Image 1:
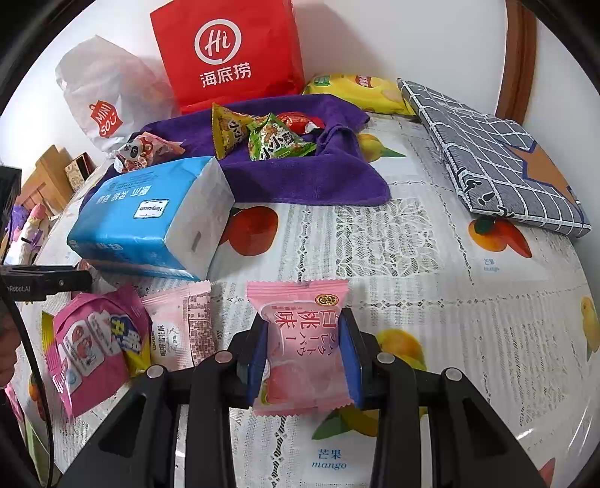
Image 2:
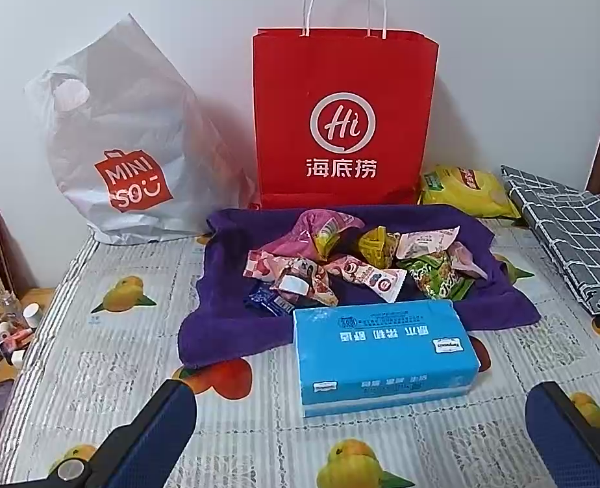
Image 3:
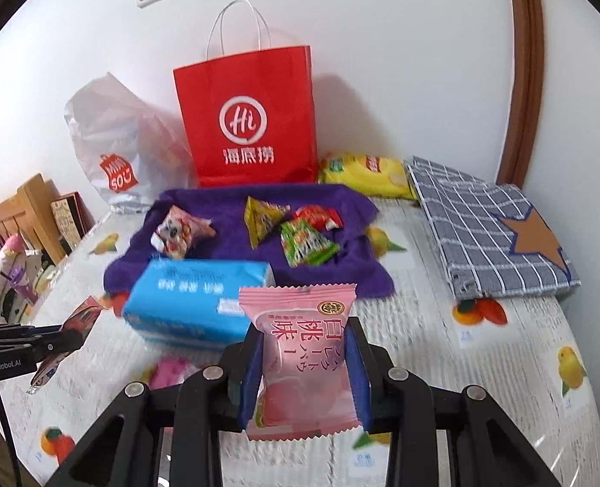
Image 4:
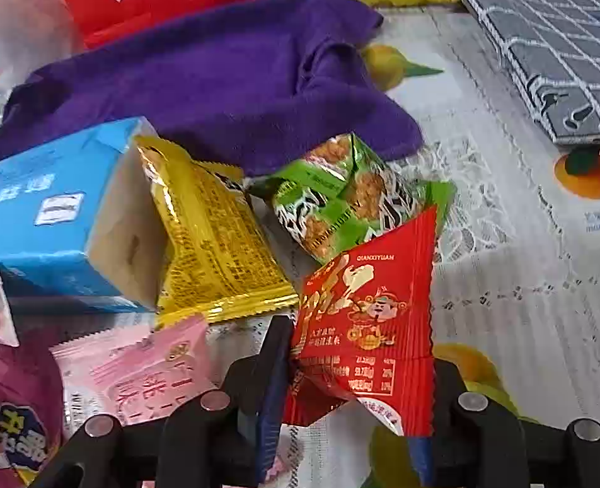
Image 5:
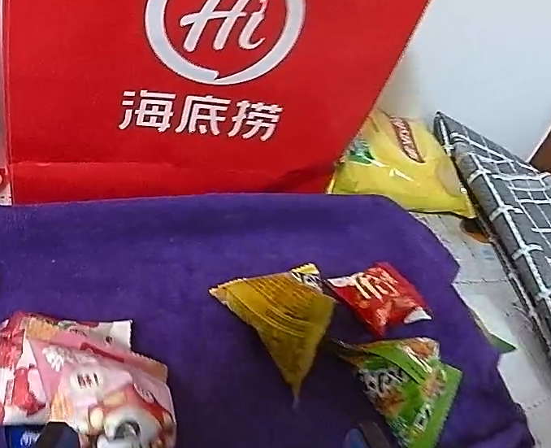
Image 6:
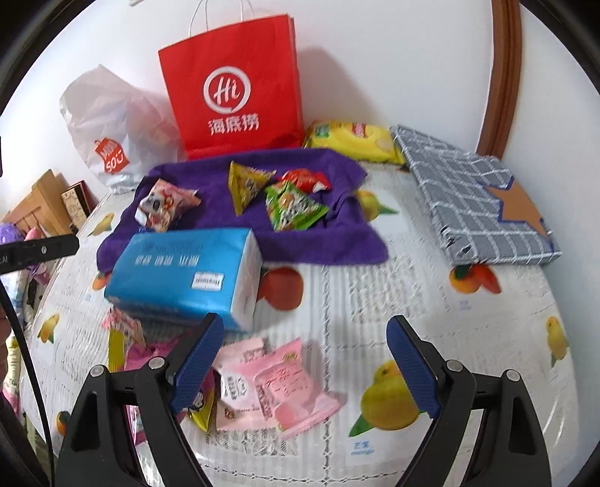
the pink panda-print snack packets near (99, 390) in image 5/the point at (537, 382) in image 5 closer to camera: The pink panda-print snack packets near (99, 390) in image 5.
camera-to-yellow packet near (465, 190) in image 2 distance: 0.59 meters.
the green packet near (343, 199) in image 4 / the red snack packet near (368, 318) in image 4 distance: 0.07 meters.
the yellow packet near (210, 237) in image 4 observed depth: 0.14 meters.
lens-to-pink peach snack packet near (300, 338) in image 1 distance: 0.10 meters.
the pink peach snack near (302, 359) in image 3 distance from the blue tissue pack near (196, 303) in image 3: 0.16 meters.
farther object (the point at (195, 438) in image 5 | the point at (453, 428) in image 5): The point at (453, 428) in image 5.
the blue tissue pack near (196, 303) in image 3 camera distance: 0.23 meters.
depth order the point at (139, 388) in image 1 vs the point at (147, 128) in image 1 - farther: The point at (147, 128) in image 1.
